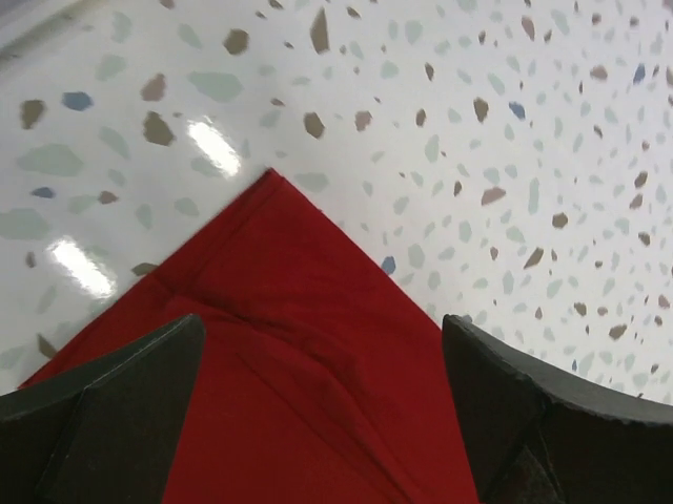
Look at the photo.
**Question:** How far back is point 550,348 relative to point 55,237, as seen by the camera? [cm] Tell me briefly.
**Answer:** The difference in camera distance, point 550,348 minus point 55,237, is 14 centimetres.

**Question:** Compare the depth of point 1,254 and point 471,181. Which is farther? Tell me briefly.
**Answer:** Between point 1,254 and point 471,181, the more distant from the lens is point 471,181.

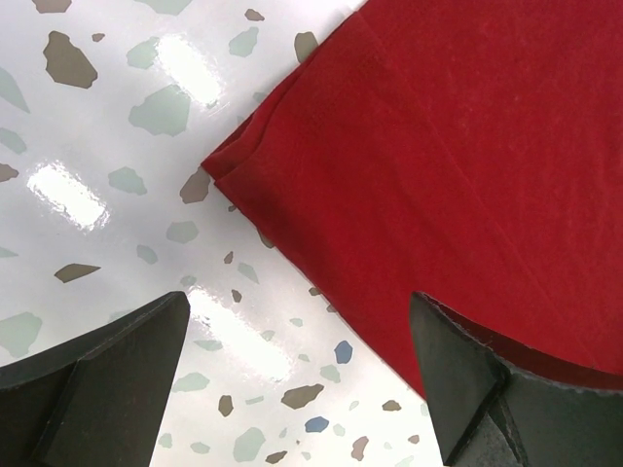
**Question:** How far back is point 328,133 relative to point 110,120, as seen by the camera? [cm] Tell me briefly.
**Answer:** The difference in camera distance, point 328,133 minus point 110,120, is 3 centimetres.

**Question:** Compare the depth of point 76,284 and point 605,140. Which is farther? Tell me briefly.
**Answer:** Between point 76,284 and point 605,140, the more distant from the lens is point 605,140.

